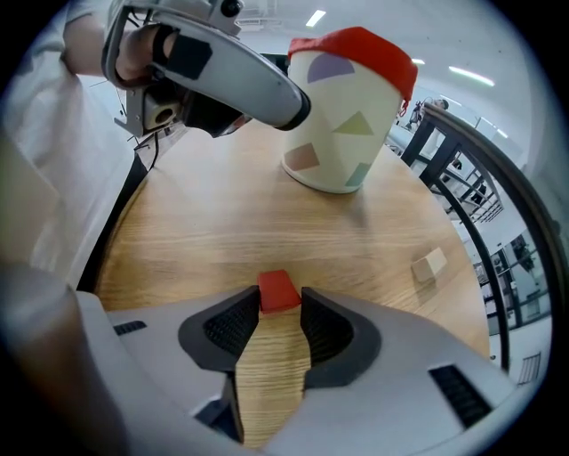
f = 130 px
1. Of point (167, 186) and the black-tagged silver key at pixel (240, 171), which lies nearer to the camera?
The camera can't see the black-tagged silver key from here.
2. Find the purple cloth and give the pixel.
I don't see any purple cloth in this image.
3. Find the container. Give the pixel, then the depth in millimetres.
(343, 116), 126 mm
